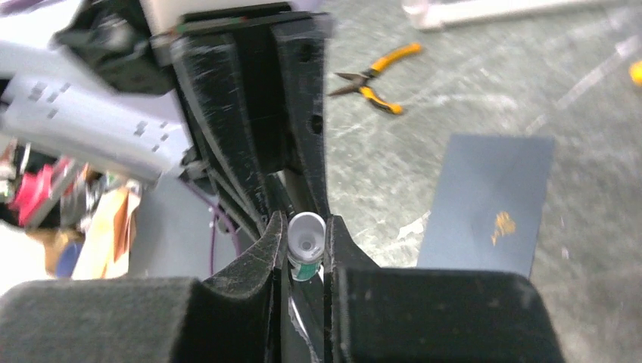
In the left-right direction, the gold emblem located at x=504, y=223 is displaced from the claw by 19.3 centimeters to the right.
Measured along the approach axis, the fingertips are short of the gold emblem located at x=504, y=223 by 10.6 centimeters.
